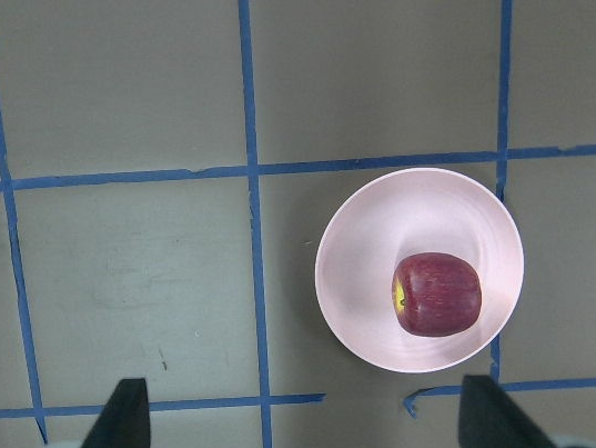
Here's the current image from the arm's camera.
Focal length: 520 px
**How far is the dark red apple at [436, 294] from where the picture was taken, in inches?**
17 inches

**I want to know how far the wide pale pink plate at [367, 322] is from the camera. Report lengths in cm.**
52 centimeters

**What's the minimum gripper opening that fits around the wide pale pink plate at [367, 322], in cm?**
20 centimeters

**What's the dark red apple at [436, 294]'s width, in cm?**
7 centimeters

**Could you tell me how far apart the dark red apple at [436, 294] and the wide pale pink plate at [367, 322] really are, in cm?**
9 centimeters

